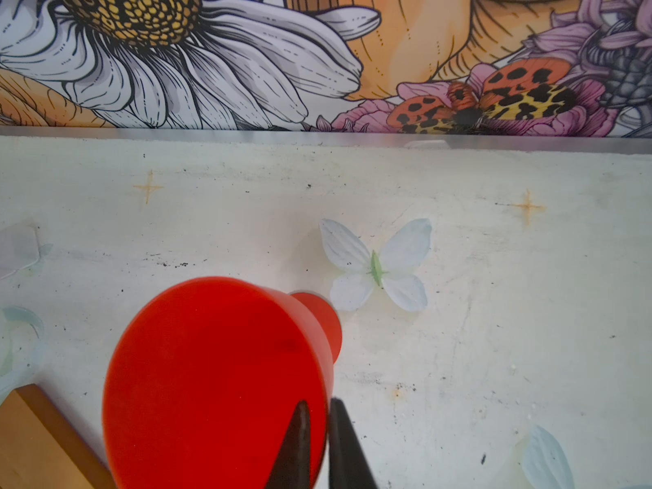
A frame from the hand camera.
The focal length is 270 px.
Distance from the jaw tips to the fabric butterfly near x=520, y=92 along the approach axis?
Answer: 0.194 m
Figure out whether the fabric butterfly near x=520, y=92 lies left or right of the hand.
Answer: right
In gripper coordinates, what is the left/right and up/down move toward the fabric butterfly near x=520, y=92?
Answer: 0.162 m right and 0.099 m up
